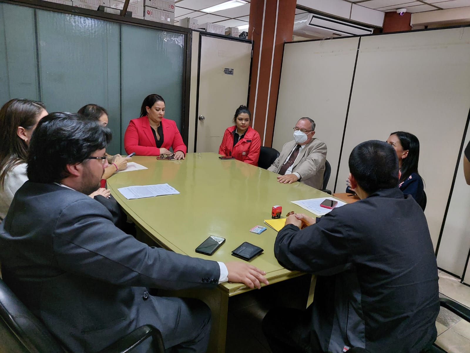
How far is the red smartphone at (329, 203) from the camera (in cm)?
201.4
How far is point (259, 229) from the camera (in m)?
1.58
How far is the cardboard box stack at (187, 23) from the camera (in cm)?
405.1
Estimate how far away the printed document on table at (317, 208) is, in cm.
200.4
